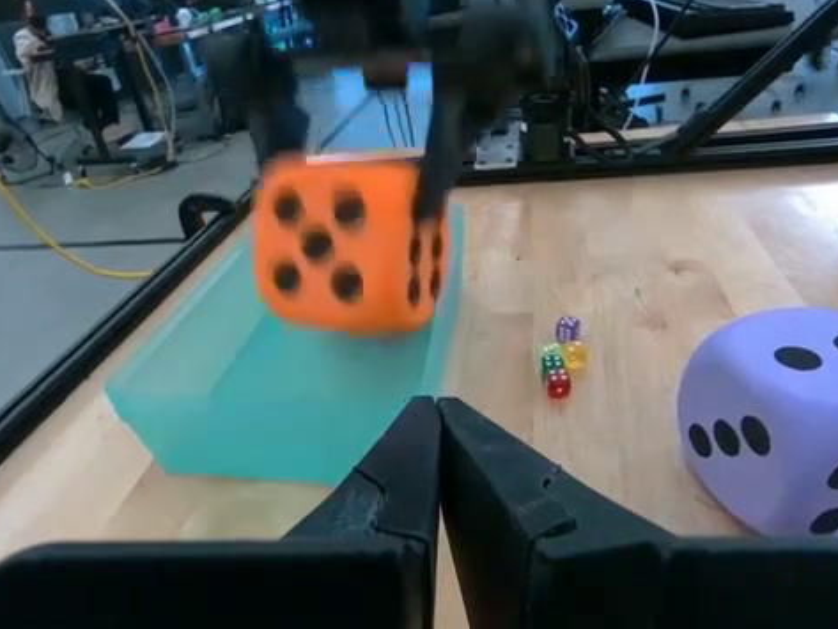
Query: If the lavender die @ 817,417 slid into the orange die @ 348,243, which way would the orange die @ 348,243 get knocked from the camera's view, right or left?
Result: left
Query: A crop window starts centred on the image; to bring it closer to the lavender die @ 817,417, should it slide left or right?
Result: right
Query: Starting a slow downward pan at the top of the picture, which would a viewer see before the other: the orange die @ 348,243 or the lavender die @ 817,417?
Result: the orange die
